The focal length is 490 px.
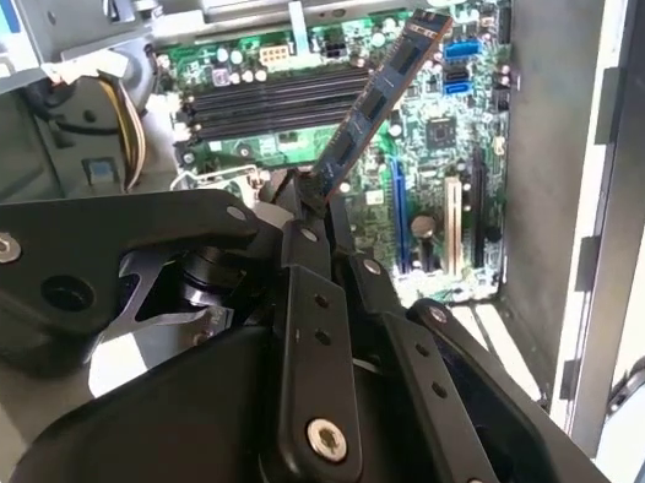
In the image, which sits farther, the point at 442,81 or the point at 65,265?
the point at 442,81

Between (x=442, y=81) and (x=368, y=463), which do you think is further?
(x=442, y=81)

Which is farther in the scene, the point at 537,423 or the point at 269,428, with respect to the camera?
the point at 537,423

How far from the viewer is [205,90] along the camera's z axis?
33.9cm

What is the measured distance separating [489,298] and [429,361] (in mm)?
367

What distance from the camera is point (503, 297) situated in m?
0.430

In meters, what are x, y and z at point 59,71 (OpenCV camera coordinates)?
(-0.128, -0.082, 0.224)

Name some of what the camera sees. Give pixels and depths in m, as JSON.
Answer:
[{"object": "ram", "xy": [374, 113], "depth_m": 0.153}]

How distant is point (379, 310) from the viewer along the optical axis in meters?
0.109

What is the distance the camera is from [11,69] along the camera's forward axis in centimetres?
19.2

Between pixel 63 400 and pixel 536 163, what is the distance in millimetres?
321

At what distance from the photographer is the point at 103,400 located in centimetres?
6.0

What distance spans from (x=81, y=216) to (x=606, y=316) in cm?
25.2

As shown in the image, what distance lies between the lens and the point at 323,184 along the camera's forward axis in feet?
0.510

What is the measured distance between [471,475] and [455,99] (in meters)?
0.320

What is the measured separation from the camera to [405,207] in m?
0.388

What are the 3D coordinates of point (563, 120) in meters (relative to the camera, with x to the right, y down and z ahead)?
(0.133, -0.067, 0.272)

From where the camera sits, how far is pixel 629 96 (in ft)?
0.645
